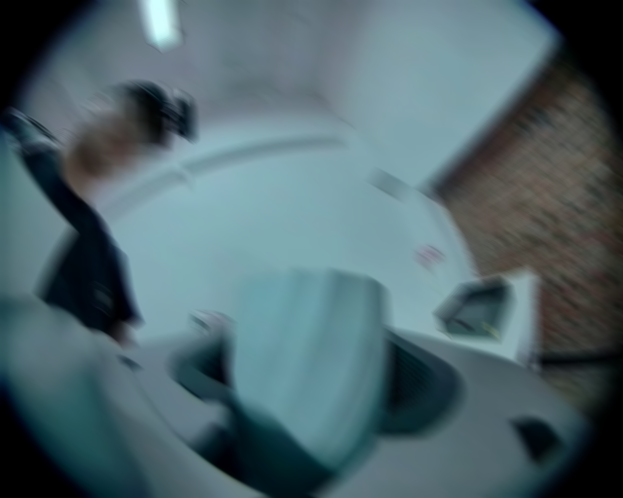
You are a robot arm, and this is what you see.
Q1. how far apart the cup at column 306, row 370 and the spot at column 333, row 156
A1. Around 119 cm

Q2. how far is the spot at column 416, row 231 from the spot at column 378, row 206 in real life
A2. Around 31 cm

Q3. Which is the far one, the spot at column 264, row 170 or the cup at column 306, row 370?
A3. The spot at column 264, row 170

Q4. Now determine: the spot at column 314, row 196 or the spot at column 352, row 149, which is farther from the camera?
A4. The spot at column 352, row 149

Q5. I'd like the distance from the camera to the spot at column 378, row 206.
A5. Around 88 cm

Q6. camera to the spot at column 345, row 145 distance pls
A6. Around 102 cm

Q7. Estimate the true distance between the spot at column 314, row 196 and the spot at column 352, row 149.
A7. Around 58 cm

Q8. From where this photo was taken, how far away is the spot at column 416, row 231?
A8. Around 86 cm

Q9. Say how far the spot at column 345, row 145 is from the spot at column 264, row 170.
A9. Around 69 cm

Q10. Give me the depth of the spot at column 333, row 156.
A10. Around 98 cm

